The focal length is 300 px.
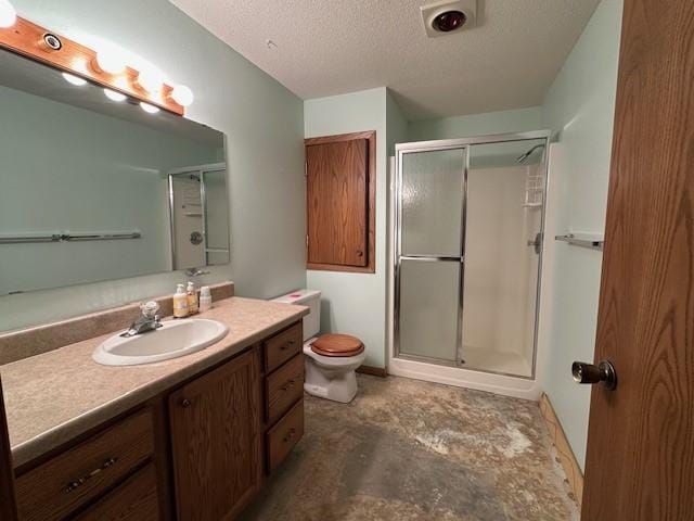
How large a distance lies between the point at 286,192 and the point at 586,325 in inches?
79.7

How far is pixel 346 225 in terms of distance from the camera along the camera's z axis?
2.49 meters

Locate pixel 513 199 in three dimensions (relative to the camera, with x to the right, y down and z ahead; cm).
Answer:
(154, -57, 279)

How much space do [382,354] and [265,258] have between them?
1.25 metres

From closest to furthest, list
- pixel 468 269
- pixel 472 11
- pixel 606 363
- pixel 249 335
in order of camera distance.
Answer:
pixel 606 363 → pixel 249 335 → pixel 472 11 → pixel 468 269

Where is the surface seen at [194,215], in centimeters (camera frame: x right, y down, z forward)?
(-79, -23, 157)

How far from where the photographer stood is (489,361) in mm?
2600

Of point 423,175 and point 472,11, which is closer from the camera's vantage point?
point 472,11

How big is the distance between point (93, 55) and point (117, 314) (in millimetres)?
987

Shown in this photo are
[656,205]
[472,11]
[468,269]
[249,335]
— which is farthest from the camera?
[468,269]

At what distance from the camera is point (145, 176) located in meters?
1.32

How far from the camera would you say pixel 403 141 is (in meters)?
2.97

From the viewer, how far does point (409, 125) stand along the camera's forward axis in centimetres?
313

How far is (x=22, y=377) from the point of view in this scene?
2.75ft

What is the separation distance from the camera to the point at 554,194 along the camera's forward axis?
79.5 inches

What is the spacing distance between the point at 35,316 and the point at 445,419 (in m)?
2.13

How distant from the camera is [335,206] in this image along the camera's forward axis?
8.24ft

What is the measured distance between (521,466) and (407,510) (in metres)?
0.69

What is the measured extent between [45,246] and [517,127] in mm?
3331

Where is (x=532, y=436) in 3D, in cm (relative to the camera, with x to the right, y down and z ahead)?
(112, 106, 181)

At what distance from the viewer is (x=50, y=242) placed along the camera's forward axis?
1035 millimetres

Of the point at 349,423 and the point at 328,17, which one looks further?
the point at 349,423

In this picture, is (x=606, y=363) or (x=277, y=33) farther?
(x=277, y=33)
